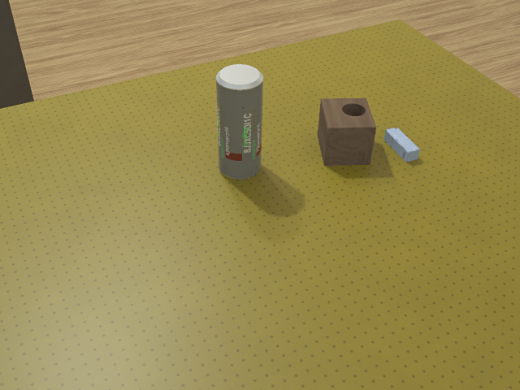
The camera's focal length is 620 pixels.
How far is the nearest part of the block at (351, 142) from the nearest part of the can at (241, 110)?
about 0.080 metres
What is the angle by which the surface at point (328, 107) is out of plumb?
about 89°
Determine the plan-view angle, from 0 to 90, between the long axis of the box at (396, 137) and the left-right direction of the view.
about 67°
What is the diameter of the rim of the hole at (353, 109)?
about 0.030 metres
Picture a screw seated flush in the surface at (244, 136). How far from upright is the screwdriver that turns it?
about 90°
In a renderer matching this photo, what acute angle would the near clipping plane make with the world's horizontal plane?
about 49°
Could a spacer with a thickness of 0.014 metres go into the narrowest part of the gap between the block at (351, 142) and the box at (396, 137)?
yep
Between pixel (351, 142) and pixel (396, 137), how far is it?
about 0.078 metres
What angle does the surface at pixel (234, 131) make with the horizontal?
about 90°
